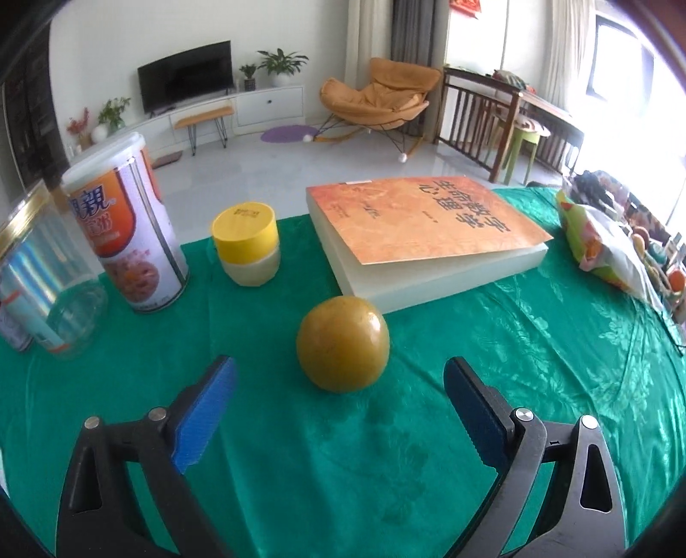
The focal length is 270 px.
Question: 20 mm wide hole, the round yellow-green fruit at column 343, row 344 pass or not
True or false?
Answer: False

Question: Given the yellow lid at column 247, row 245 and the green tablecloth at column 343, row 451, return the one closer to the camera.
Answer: The green tablecloth

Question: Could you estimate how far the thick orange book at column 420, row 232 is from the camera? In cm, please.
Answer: 17.4 cm

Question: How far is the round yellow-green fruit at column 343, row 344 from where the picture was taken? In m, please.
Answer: 0.112 m

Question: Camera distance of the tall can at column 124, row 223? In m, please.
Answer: 0.117 m

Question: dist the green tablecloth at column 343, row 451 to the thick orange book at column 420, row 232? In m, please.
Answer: 0.144 m

